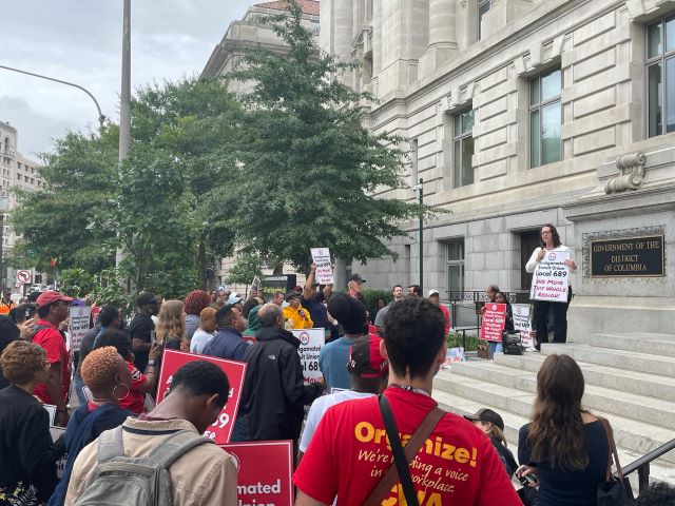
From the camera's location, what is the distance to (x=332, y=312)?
201 inches

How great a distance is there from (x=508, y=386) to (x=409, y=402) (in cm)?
832

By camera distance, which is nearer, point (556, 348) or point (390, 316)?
point (390, 316)

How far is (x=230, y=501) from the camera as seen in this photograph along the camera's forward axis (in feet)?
7.95

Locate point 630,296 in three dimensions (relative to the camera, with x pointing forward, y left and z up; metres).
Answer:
(10.84, -4.82, -0.72)

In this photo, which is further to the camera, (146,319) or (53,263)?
(53,263)

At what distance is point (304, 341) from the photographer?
8266mm

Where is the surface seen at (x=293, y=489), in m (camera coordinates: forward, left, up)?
(3.85, 0.26, -1.39)

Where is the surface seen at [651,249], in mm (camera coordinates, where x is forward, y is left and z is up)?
(10547, -5032, 59)

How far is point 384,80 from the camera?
105 ft

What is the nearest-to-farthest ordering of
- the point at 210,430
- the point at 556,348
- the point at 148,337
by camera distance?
the point at 210,430, the point at 148,337, the point at 556,348

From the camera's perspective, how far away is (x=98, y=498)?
7.55 feet

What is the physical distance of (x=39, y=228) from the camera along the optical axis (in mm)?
37188

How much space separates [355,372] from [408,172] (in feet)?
89.9

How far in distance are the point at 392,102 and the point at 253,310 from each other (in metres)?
24.1

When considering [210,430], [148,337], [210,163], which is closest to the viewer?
[210,430]

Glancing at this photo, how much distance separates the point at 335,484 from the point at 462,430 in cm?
49

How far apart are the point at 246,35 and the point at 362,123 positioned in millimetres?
33903

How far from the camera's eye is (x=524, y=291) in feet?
70.6

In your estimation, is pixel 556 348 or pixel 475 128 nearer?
pixel 556 348

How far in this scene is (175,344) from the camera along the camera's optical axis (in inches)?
271

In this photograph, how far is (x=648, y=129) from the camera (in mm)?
17688

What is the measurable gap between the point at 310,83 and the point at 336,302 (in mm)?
19180
